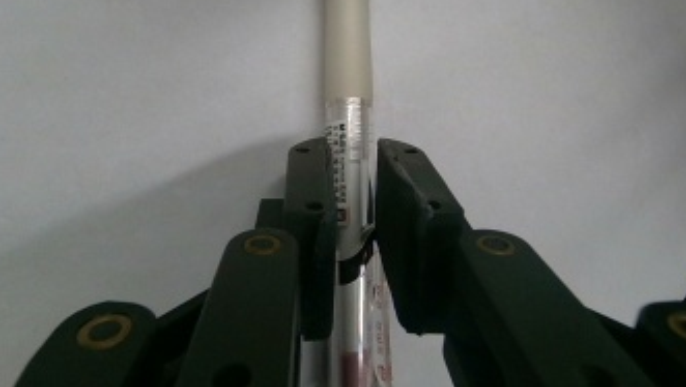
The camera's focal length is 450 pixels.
Compute the depth of point (127, 9) in camera coordinates. Measure in cm. Answer in a sentence.
It's about 9.0 centimeters away.
Could you work out the distance between point (473, 141) and point (162, 143) (cm)? Answer in a sentence.
I get 8.6 centimeters.
Based on this photo, what's the distance between point (471, 56) and point (604, 96) (cm)? Tell me briefly.
About 6.1 centimeters, straight-line.
From the camera, how far is point (604, 96) (cm)? Tell me briefly.
Looks like 16.1 centimeters.
What's the length of the vector from point (430, 307) to point (127, 9) (cm)? Answer in a sentence.
My estimate is 8.5 centimeters.
For this photo, is point (162, 143) or point (471, 56) closer to the camera? Tell me briefly.
Looks like point (162, 143).
i need the depth for point (75, 189)
Measure in cm. Tell me briefly.
8.4 centimeters, roughly.
